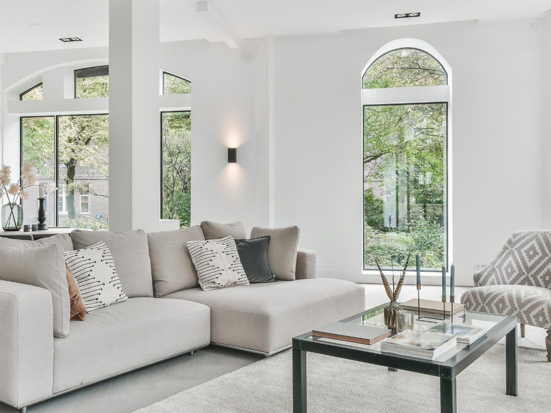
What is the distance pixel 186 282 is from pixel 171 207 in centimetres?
328

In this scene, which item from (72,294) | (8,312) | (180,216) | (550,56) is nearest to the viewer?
(8,312)

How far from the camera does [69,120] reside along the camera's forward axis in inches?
284

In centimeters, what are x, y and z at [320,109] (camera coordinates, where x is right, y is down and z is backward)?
(57, -123, -618)

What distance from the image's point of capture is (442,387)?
181 cm

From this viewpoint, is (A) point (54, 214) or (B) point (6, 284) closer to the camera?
(B) point (6, 284)

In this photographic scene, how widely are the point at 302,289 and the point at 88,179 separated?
486 cm

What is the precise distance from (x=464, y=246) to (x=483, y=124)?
4.75 ft

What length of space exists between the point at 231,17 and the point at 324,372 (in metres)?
4.12

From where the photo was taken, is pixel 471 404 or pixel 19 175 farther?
pixel 19 175

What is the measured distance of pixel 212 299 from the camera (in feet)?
10.8

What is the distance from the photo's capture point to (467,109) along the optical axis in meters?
5.92

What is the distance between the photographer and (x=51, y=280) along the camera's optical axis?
2.41 metres

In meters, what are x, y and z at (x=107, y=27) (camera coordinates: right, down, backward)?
(-2.03, -2.16, -5.78)

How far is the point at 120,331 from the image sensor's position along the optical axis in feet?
8.52

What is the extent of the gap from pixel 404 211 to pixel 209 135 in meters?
2.70

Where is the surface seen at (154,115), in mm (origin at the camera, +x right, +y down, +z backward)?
(-1124, -849, -4477)

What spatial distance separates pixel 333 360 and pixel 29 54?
21.0 feet

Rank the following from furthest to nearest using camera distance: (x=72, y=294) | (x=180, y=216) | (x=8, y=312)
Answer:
(x=180, y=216) > (x=72, y=294) > (x=8, y=312)

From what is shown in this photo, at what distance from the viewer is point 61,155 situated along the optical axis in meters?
7.26

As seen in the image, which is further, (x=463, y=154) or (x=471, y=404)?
(x=463, y=154)

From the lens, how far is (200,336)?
313 cm

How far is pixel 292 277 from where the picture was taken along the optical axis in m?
3.95
